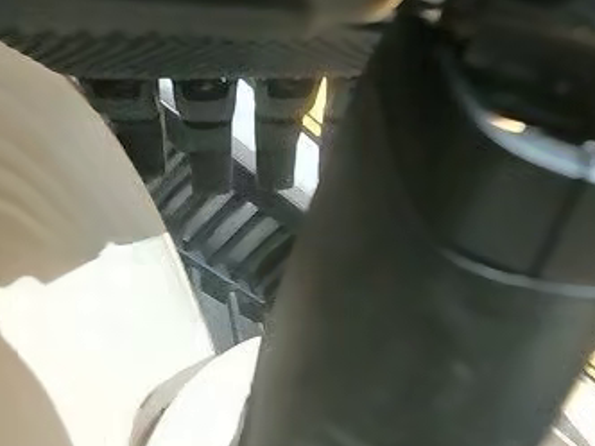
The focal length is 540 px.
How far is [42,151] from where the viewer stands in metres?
0.181

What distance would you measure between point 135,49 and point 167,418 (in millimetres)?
135

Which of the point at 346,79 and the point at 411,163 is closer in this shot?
the point at 411,163

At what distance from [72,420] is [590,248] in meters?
0.154

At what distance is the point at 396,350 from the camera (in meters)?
0.063

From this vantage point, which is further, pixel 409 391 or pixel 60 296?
pixel 60 296

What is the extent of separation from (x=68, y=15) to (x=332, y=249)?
0.132 feet

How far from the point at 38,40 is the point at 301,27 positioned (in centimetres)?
3.5

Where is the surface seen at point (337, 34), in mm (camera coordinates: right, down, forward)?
(5, -24, 69)

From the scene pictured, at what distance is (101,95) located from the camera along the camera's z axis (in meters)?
0.109

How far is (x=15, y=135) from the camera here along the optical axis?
173mm

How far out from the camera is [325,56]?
0.075 metres

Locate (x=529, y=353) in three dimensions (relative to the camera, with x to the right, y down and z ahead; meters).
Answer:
(0.025, 0.014, 0.060)

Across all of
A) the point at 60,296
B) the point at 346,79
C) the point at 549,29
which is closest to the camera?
the point at 549,29

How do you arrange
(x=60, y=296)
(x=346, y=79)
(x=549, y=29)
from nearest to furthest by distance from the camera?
1. (x=549, y=29)
2. (x=346, y=79)
3. (x=60, y=296)

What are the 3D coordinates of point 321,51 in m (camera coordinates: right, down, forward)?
(0.003, -0.023, 0.074)

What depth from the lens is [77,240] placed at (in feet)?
0.614

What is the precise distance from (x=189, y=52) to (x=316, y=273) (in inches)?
1.44

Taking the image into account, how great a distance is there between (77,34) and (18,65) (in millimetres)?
129

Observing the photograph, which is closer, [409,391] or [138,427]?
[409,391]

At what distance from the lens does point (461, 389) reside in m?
0.062

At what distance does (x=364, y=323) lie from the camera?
0.064m

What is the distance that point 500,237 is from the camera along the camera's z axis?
0.055m
